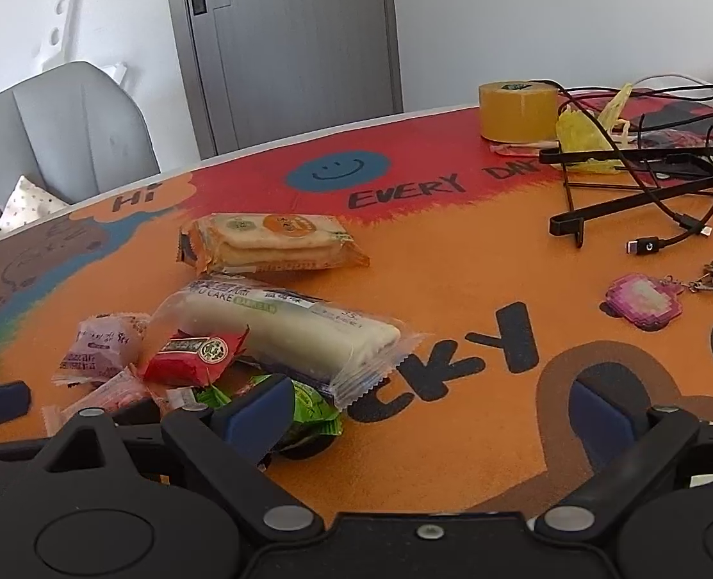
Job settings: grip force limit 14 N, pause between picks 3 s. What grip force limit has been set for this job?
14 N
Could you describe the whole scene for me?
A brightly painted table with lettering and a smiley face holds a group of wrapped snacks on the left, with a roll of tape, black cables, a yellow plastic bag and a pink keychain-like charm on the right. Behind it are a grey chair, a grey door and pale walls. Dark gripper parts with blue pads fill the bottom of the view.
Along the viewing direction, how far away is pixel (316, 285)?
29 cm.
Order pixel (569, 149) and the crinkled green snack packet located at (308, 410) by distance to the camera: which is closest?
The crinkled green snack packet located at (308, 410).
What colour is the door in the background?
The door is grey.
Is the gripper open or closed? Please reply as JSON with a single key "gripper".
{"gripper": "open"}
